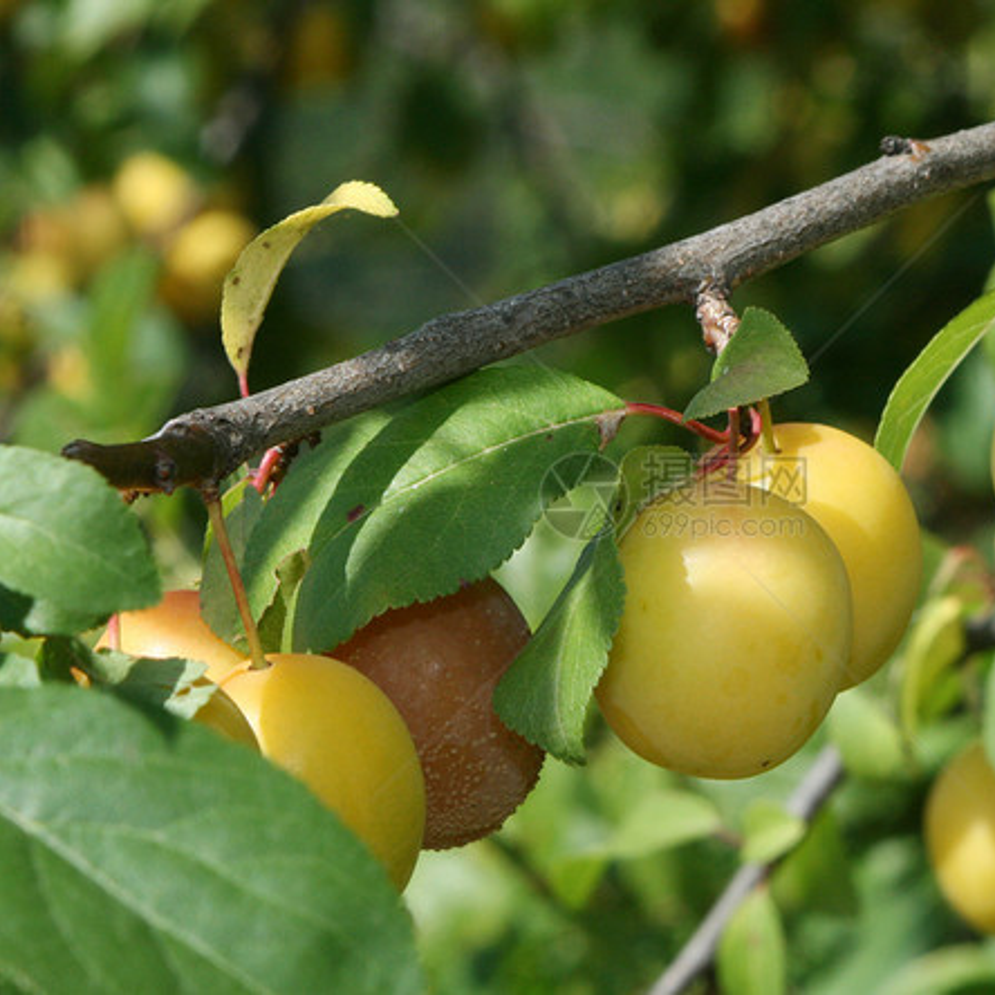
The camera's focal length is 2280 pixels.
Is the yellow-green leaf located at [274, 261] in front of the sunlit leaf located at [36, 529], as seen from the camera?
no

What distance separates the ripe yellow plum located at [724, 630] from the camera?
about 0.252m

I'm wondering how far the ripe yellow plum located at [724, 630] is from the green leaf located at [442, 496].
about 0.037m

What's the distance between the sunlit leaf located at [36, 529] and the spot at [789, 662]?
about 0.082m

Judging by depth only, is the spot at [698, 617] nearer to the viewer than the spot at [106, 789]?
no

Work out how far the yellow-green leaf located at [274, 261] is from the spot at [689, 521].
about 0.061m

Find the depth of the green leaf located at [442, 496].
about 0.263m

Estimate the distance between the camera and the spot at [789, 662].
about 0.252m

